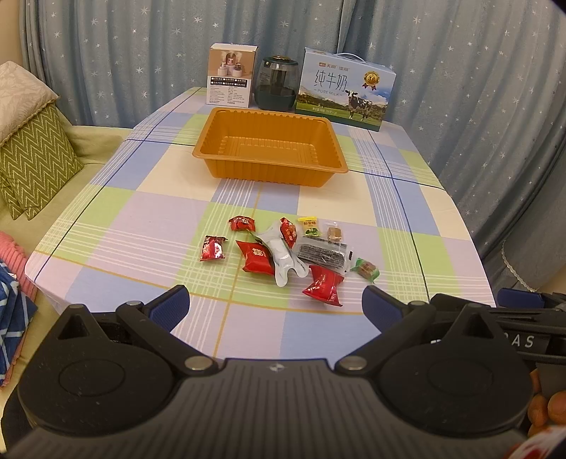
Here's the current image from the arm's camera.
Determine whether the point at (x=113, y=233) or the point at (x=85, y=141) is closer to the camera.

The point at (x=113, y=233).

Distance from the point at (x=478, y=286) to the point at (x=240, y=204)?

469 mm.

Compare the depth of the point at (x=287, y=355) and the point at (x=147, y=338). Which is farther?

The point at (x=287, y=355).

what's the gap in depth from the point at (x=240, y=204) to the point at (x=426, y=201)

88 mm.

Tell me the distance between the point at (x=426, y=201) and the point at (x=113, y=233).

633 mm.

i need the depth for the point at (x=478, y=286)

375 mm.

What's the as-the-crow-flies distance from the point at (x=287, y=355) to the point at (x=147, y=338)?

248 mm.

